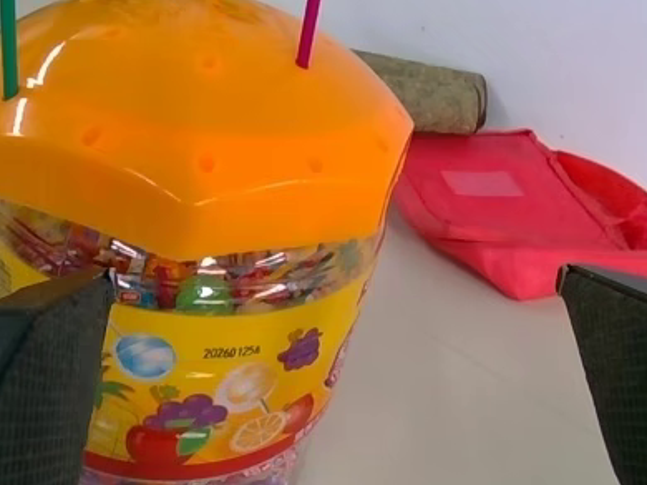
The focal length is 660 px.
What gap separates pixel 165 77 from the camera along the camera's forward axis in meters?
0.17

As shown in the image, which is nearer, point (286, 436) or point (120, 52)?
point (120, 52)

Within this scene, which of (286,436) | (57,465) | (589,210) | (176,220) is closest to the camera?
(57,465)

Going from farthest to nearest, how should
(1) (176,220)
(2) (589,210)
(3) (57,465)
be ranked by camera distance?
(2) (589,210), (1) (176,220), (3) (57,465)

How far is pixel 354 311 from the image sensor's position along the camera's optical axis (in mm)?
222

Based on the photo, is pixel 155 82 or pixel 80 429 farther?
pixel 155 82

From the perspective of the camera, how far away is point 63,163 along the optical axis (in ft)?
0.53

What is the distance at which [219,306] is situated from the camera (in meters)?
0.18

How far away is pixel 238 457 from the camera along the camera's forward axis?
225 mm

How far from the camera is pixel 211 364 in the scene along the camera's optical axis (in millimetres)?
191

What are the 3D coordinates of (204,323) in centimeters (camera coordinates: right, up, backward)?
(-3.3, -2.2, -18.1)

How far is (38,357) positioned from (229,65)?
123mm

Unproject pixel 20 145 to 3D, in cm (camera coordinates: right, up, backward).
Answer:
(-7.6, 2.4, -16.1)

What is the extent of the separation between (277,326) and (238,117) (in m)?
0.06

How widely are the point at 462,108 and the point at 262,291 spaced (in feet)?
1.61

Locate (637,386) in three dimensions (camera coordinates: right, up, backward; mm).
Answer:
(38, -17, -80)

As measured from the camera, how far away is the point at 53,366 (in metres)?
0.07

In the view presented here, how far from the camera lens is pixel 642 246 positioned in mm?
551

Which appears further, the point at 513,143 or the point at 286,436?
the point at 513,143

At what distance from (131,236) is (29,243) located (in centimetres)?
3.5

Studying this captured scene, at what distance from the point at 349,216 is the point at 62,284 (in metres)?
0.11

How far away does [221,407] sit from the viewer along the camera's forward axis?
0.20 metres

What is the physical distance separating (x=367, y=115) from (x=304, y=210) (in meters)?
0.04
